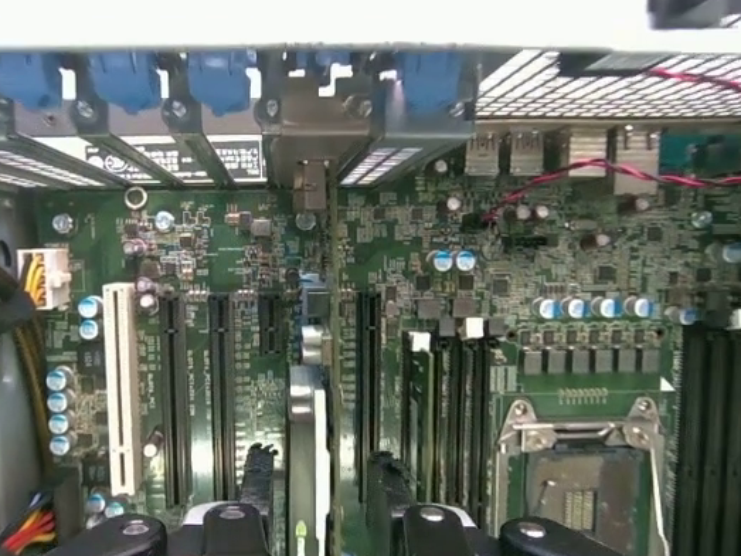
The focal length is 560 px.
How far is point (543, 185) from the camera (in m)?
0.233
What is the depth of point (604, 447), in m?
0.244
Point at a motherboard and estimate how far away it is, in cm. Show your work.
Pixel: (489, 336)
Edges: (51, 427), (684, 347)
Apparent size = √((684 - 51)² + (427 - 347)²) = 638 px
Actual size ≈ 27.4 cm
Distance from the camera = focal length × actual size / apparent size = 560 × 27.4 / 638 = 24.1 cm
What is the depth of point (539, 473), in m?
0.244
